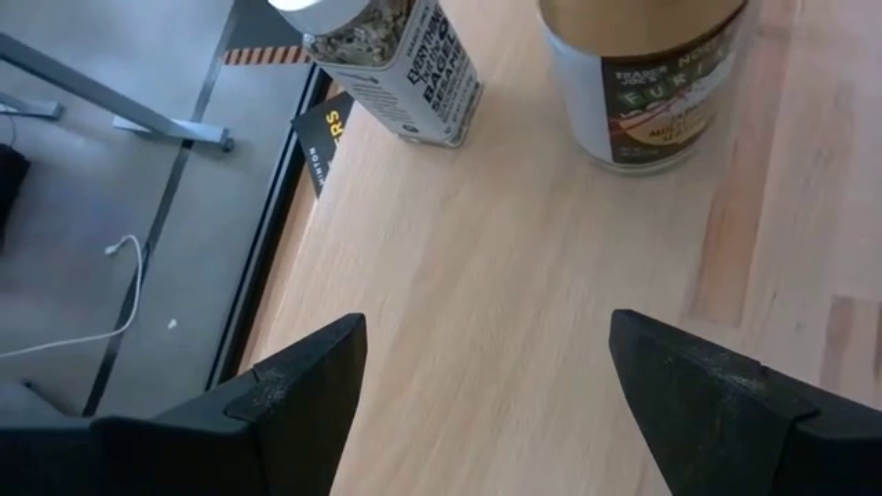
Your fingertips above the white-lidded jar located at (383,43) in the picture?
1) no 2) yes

1

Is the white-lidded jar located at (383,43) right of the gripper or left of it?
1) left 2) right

1

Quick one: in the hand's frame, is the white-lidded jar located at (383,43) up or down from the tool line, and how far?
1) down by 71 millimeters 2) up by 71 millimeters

2

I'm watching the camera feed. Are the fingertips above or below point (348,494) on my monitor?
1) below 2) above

2

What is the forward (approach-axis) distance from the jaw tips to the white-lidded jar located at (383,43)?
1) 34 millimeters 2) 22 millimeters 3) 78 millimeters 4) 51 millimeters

3

